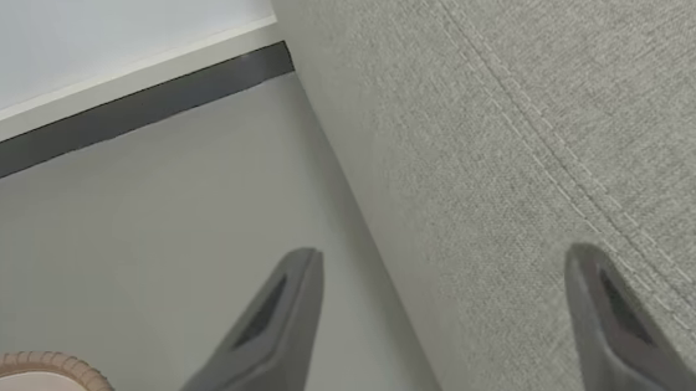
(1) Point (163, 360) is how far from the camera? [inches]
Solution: 21.0
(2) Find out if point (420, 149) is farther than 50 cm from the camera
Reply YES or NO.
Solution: NO.
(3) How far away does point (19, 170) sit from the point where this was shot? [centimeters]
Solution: 71.4
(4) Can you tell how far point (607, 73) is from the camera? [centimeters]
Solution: 17.3
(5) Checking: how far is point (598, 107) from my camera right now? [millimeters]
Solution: 171
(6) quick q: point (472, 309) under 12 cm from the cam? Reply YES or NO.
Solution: NO.
